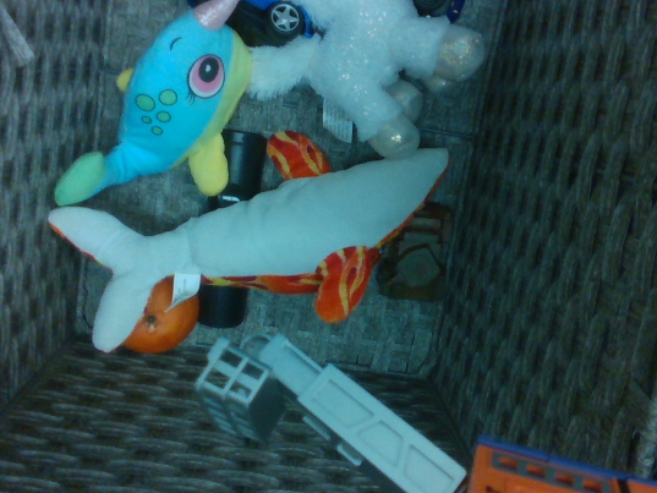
Of point (449, 262) and the white-bellied plush at (282, 228), the one with the larger depth is point (449, 262).
Measured from the camera, point (641, 103) is 0.215 metres away.
Point (102, 228) is at a depth of 0.282 metres.
Of the pair point (576, 303) and point (442, 225), the one farther out is point (442, 225).
